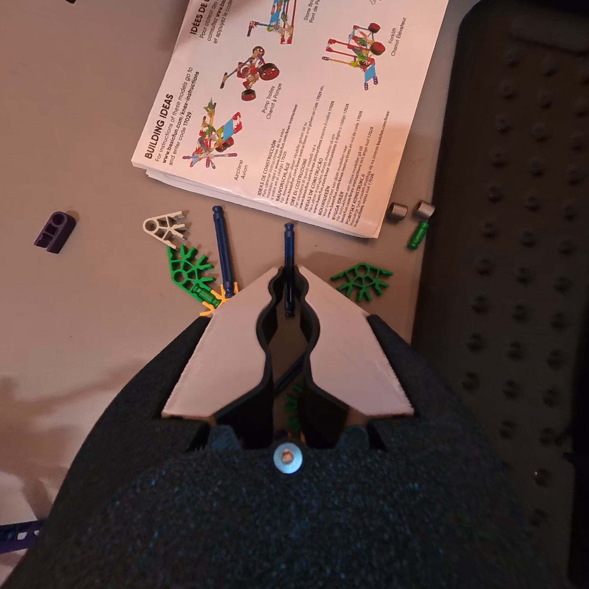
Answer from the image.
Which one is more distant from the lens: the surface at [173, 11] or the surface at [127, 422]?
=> The surface at [173, 11]
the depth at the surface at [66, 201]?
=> 5.9 inches
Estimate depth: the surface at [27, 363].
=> 5.6 inches
